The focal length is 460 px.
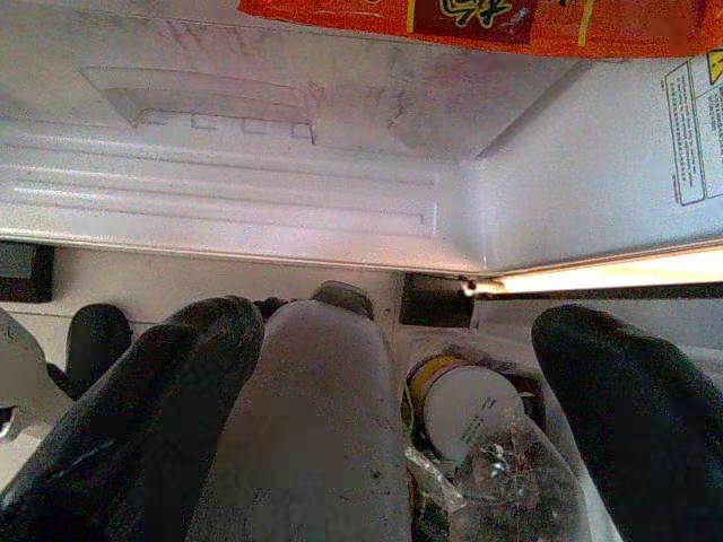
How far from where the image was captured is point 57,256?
21.38 inches

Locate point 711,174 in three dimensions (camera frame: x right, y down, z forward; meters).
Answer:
(0.139, -0.037, 0.181)

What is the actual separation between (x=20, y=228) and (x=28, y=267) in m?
0.075

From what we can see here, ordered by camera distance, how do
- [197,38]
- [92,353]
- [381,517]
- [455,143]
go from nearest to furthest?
[381,517] < [197,38] < [455,143] < [92,353]

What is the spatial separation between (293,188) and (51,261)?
1.065ft

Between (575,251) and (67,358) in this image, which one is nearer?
(575,251)

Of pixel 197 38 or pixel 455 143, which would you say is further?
pixel 455 143

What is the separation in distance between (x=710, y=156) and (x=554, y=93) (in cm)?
13.0

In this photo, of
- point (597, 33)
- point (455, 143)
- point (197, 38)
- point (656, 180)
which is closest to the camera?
point (597, 33)

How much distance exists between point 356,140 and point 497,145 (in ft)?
0.410

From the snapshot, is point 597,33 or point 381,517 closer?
point 381,517

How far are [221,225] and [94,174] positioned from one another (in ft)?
0.427

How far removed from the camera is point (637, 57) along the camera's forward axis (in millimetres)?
173

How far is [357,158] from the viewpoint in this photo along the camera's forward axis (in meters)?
0.444

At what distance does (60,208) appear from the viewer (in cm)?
43.7

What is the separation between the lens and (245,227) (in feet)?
1.443

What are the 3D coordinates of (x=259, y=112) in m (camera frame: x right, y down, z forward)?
(-0.092, -0.136, 0.400)

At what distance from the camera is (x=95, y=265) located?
1.801 feet

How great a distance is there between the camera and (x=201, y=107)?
0.404 metres

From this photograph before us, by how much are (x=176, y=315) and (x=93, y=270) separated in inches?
21.89

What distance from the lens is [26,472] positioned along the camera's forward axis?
5.5 cm

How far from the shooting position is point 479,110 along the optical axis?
0.328 metres

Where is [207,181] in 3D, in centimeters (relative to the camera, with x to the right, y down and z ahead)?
(-15.0, -8.2, 43.6)
